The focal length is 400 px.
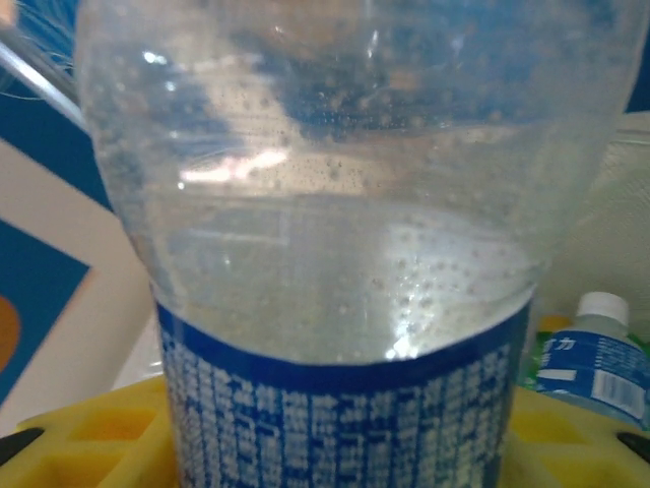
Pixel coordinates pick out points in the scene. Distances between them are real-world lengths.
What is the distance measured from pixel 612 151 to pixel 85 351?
850mm

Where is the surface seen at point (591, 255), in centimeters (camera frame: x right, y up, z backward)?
(18.5, -0.8, -27.3)

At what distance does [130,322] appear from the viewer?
0.820m

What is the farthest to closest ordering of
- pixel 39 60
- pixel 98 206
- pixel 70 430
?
pixel 98 206
pixel 39 60
pixel 70 430

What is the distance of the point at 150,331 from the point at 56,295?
174mm

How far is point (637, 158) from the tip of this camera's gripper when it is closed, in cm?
20.7

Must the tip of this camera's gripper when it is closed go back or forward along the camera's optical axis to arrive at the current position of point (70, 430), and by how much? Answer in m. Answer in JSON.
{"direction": "back", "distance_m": 0.029}

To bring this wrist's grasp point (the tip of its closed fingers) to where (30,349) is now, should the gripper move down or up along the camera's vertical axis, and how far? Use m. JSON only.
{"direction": "down", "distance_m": 0.147}

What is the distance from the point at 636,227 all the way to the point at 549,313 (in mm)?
152

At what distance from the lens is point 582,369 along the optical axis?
25.5cm

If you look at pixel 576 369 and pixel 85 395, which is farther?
pixel 85 395

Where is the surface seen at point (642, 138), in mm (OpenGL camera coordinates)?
(159, 52, -197)

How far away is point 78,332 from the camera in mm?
739

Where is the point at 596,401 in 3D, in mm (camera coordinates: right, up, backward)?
(168, -96, -242)

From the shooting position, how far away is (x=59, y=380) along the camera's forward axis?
2.351 feet

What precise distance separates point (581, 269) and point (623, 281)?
26mm

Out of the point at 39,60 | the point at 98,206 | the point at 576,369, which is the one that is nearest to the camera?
the point at 576,369

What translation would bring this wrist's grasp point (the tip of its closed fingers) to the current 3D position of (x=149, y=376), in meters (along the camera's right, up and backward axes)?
(-0.306, -0.199, -0.603)

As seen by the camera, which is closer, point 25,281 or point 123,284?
point 25,281

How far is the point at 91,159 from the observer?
74.2 cm

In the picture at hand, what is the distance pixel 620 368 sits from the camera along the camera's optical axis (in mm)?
251

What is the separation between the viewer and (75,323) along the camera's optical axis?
735 millimetres

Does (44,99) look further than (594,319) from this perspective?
Yes

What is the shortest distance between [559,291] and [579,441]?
307 mm

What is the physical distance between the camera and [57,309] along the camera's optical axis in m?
0.708

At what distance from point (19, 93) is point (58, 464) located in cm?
79.1

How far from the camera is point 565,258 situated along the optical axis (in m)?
0.291
